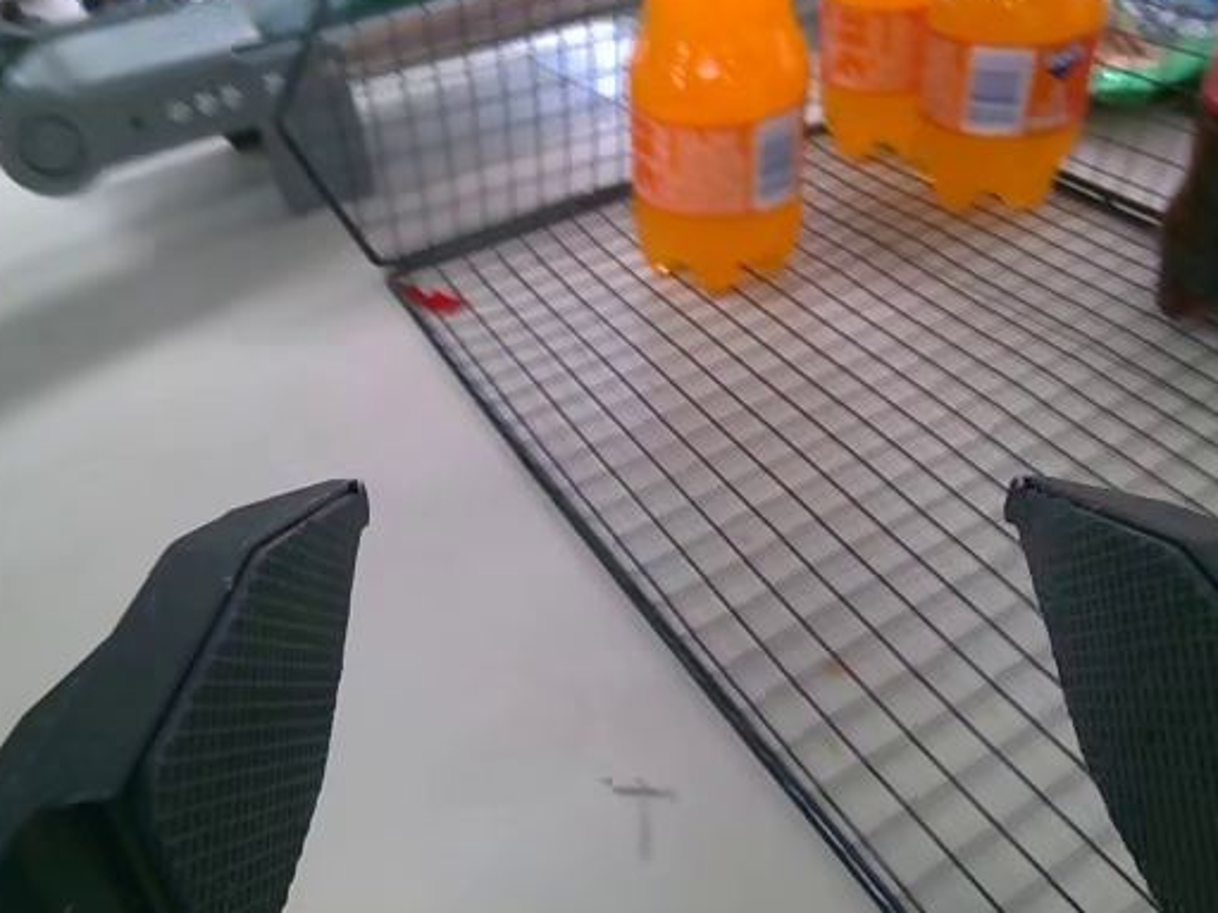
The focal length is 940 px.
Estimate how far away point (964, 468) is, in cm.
27.3
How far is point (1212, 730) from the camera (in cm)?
7.0
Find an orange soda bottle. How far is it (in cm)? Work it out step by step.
Location: (1023, 1)
Edges: (930, 36), (1093, 56)
Size in pixels = sqrt((1093 - 930)^2 + (56 - 36)^2) = 164 px
Physical size: about 5.8 cm
Distance from the camera = focal length * physical size / size in pixels = 940 * 5.8 / 164 = 33.2 cm
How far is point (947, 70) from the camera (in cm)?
34.6
